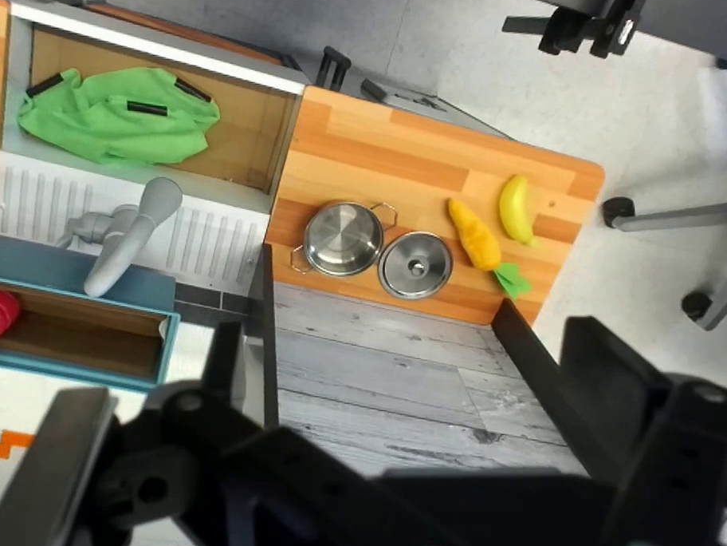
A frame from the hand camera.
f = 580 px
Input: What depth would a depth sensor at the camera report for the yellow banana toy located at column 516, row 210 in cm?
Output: 76.6 cm
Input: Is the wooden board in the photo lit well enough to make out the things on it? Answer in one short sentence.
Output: Yes, the board is brightly lit and the things on it are easy to make out.
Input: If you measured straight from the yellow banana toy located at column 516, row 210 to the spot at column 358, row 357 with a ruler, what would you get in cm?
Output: 28.1 cm
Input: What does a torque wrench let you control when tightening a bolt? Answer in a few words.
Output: How much torque is applied
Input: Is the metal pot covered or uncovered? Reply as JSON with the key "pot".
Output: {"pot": "uncovered"}
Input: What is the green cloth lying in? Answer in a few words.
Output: An open drawer or tray
